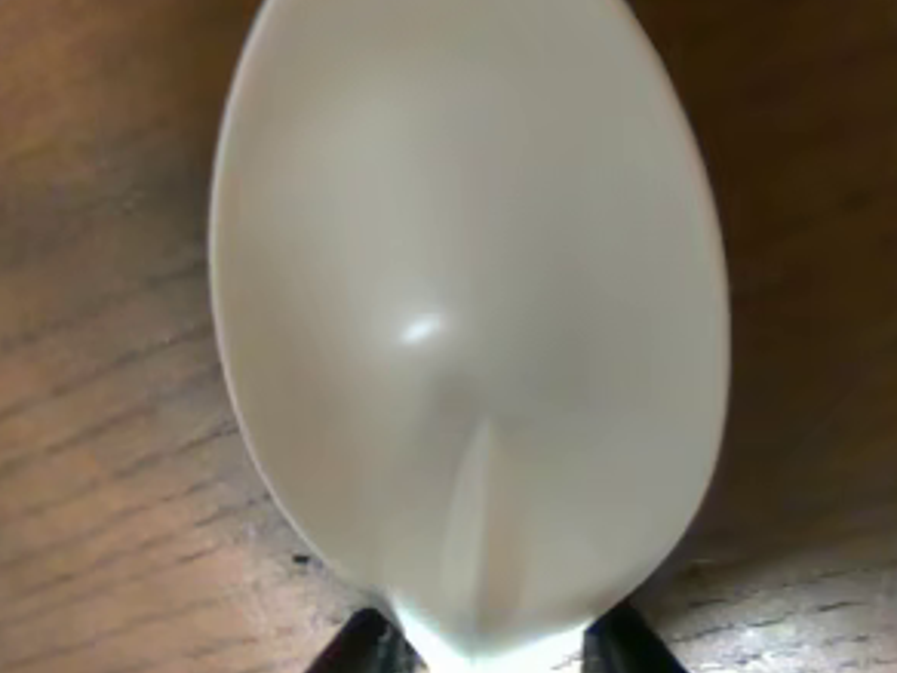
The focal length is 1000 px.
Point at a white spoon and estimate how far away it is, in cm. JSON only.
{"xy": [465, 262], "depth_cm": 7.7}
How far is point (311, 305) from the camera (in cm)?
8.0
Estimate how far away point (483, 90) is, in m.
0.071
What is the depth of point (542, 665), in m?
0.091
